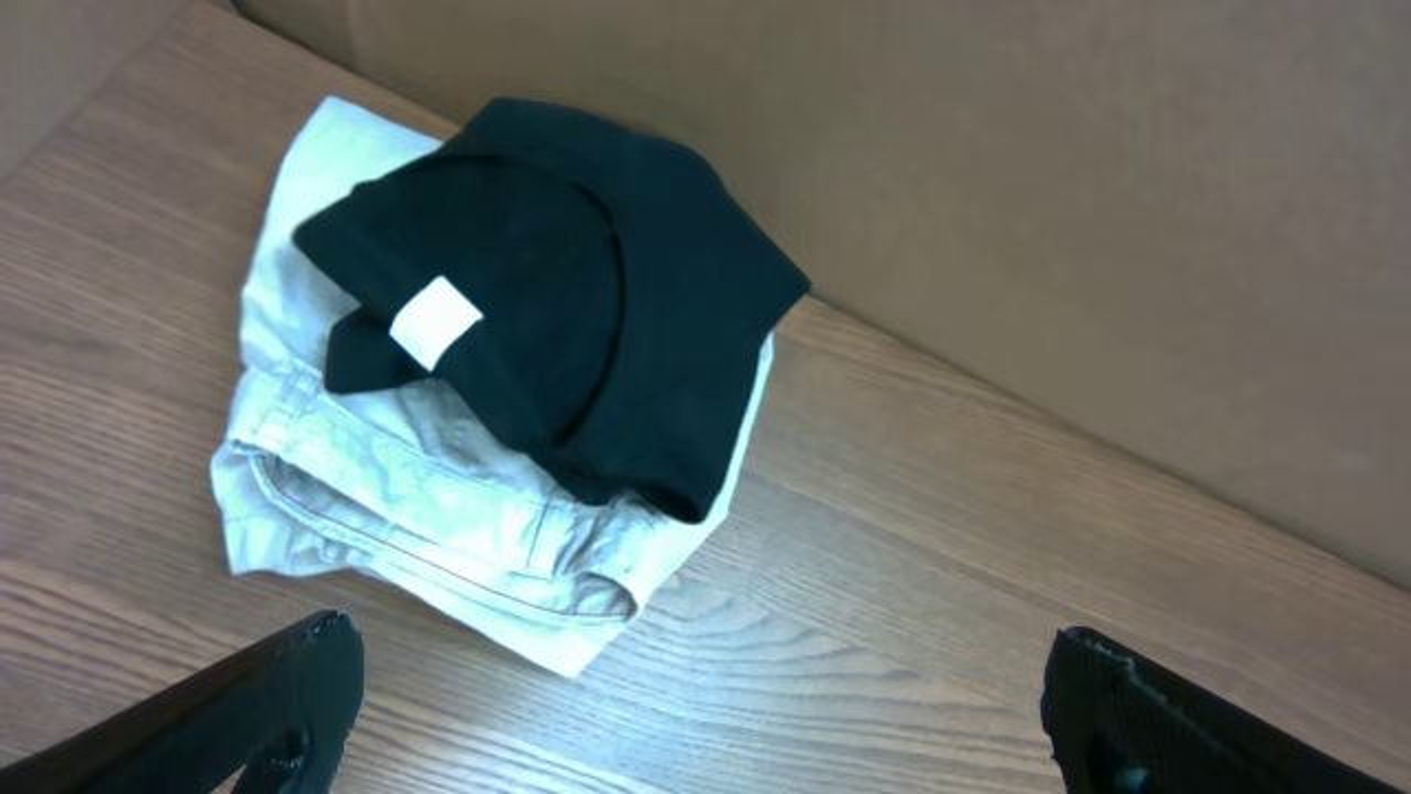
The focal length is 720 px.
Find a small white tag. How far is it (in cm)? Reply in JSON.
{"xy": [437, 316], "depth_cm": 31.4}
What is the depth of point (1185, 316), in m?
0.47
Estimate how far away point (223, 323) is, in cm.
43.7
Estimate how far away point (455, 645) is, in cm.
41.7
